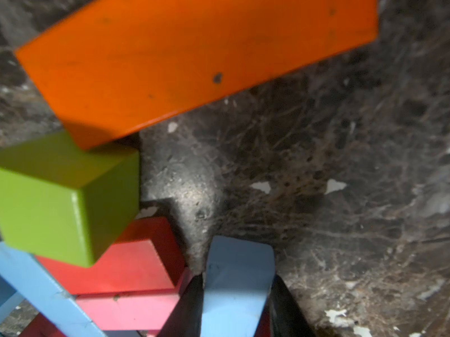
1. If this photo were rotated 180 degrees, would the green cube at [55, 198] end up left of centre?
no
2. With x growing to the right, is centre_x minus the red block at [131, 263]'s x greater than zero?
yes
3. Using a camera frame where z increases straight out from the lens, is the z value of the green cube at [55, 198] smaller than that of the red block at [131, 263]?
yes
